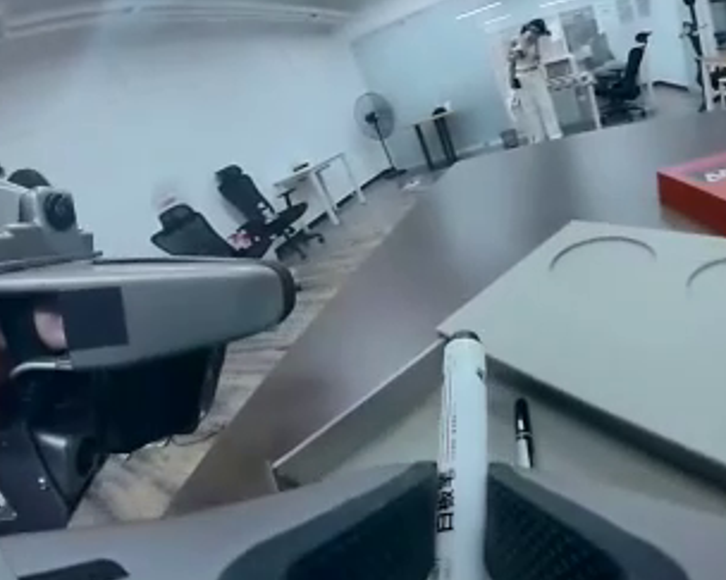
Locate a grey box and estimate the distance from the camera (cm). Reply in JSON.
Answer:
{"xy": [368, 409], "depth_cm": 24.1}

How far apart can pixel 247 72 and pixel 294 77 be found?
32.01 inches

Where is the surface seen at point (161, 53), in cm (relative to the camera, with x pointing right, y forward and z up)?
(-217.1, 329.4, 235.4)

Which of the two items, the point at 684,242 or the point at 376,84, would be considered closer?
the point at 684,242

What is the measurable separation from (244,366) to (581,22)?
564.4 centimetres

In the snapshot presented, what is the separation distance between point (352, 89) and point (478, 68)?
207.8cm

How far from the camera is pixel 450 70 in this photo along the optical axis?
15.929ft

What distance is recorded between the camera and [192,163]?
3611 mm

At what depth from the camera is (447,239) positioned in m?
0.532

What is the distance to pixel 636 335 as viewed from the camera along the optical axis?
158 mm

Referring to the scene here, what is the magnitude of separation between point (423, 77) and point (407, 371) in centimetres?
595.1

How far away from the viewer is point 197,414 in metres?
0.166

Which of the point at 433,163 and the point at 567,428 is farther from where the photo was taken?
the point at 433,163

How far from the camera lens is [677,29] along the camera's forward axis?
3.085m

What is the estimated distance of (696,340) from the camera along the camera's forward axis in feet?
0.436

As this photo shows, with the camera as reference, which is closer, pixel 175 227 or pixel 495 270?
pixel 495 270

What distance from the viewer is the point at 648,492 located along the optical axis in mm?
122

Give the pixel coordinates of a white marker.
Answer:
(459,445)

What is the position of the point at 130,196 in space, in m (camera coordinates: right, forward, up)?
(-2.102, 3.100, 0.811)
